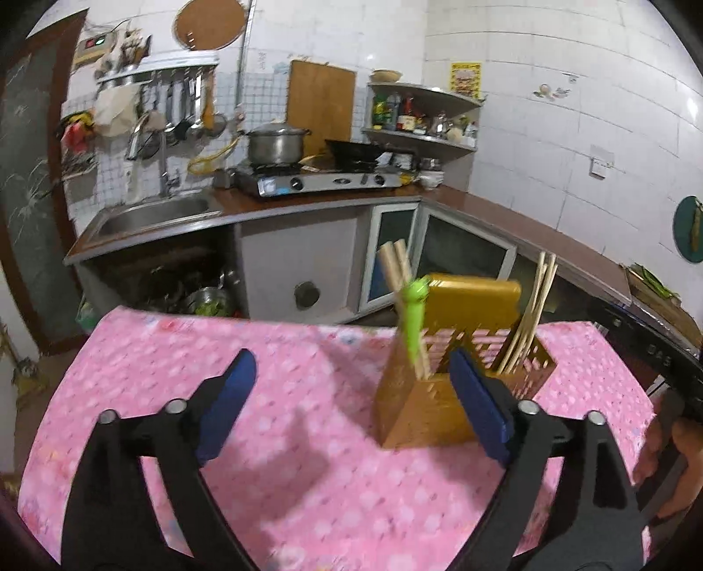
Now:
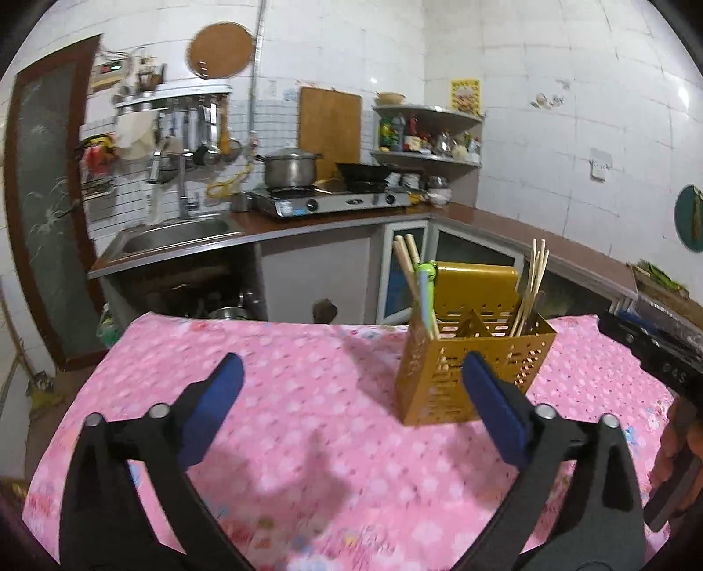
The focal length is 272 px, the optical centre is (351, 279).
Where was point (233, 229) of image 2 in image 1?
[214, 208]
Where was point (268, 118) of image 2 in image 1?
[256, 91]
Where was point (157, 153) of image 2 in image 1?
[137, 128]
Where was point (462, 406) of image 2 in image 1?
[446, 433]
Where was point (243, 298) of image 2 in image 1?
[224, 277]
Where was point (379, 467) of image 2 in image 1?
[353, 496]
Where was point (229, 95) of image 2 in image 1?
[216, 67]
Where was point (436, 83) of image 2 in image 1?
[436, 63]
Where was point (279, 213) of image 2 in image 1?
[262, 192]
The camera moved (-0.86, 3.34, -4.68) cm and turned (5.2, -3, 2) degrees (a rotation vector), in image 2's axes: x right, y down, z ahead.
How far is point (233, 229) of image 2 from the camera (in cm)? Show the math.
Match in image 1: (214, 208)
Lens distortion: too large to triangulate
Depth by eye: about 93.5 cm
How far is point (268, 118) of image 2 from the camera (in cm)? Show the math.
Match in image 1: (256, 91)
Lens distortion: too large to triangulate
Depth by eye: about 123.1 cm
